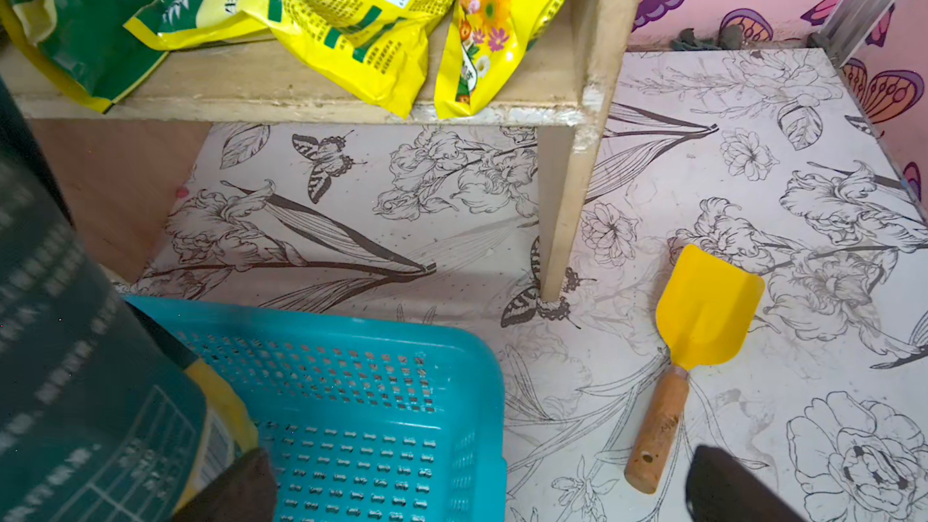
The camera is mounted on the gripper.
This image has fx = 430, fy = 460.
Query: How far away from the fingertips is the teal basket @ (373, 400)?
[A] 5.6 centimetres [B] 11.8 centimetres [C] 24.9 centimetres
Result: C
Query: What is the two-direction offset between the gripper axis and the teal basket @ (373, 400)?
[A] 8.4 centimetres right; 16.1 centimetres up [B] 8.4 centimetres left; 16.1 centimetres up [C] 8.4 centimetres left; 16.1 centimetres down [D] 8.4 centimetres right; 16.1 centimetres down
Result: C
